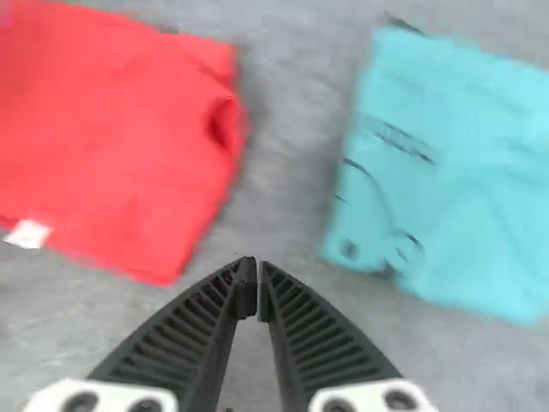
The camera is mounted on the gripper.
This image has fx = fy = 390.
Of the two, point column 63, row 387 and the folded teal shirt at column 445, row 163, the one nearest the camera is point column 63, row 387.
The distance of point column 239, row 239 from the folded teal shirt at column 445, row 163 is about 0.15 metres.
The z-distance from the camera to point column 430, row 365 is 0.28 metres.
The actual distance between point column 60, row 190 and point column 328, row 123 is close to 0.18 metres.
In camera coordinates, point column 239, row 239 has a depth of 0.27 metres.
